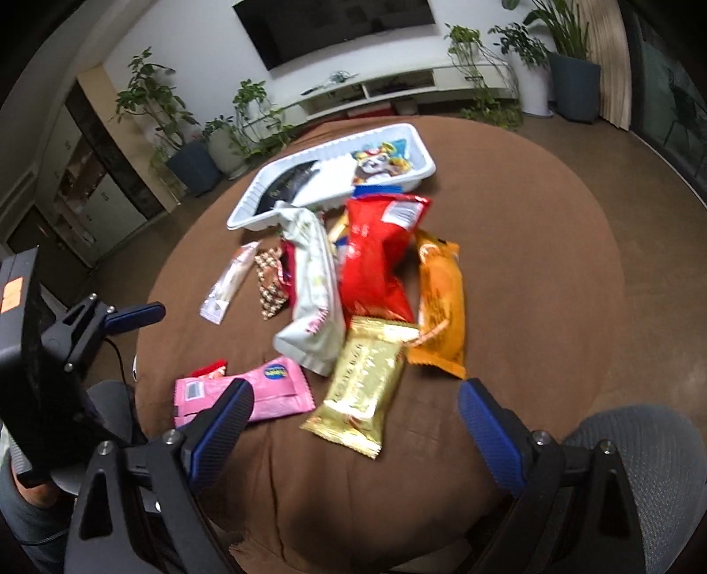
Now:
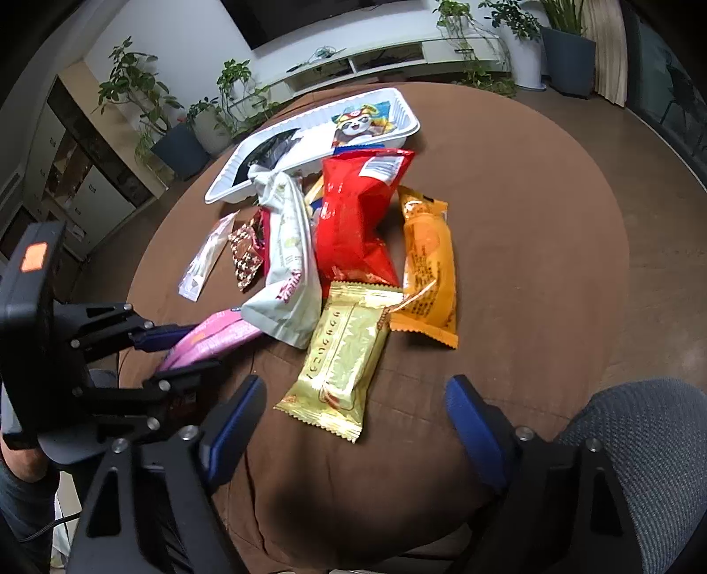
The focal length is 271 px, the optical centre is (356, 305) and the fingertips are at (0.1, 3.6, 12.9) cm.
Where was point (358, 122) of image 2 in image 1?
[377, 161]
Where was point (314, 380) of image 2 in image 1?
[338, 404]
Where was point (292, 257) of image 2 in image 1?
[319, 294]
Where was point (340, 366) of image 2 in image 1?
[362, 393]
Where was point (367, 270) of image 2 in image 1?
[387, 307]
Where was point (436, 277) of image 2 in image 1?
[448, 316]
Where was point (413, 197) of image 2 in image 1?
[428, 240]
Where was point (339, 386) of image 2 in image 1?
[361, 410]
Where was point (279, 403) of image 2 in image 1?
[305, 424]
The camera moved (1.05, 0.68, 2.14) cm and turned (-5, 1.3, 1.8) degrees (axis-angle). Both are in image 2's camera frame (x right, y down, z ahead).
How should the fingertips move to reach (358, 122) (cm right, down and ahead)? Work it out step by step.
In image 1: (377, 161)
Lens distortion: too large to triangulate
Depth ≈ 24.4 cm
Right of the camera ≈ 0.2 cm
Down from the camera ≈ -19.8 cm
Offset = (right, down, depth) - fingertips = (0.2, -19.8, 24.4) - (0.1, 3.6, 12.9) = (0.1, -23.4, 11.5) cm
Between the fingers? no
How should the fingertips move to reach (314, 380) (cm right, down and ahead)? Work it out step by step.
In image 1: (338, 404)
Lens distortion: small
Corrected for the turn = (338, 404) rotated by (5, -1.3, -1.8) degrees = (335, 379)
Parallax in x = 335 - 314 = 21 px
Pixels from centre = 335 - 356 = -21 px
Depth = (focal length × move right - pixels from centre × move ahead) / parallax = (271 × 1.05 - (-21) × 2.14) / 21 = (284.55 - (-44.94)) / 21 = 329.49 / 21 = 15.7 cm
Right of the camera ≈ -2.6 cm
Down from the camera ≈ 4.5 cm
Offset = (right, down, depth) - fingertips = (-2.6, 4.5, 15.7) - (0.1, 3.6, 12.9) = (-2.7, 0.9, 2.8) cm
Between the fingers? no
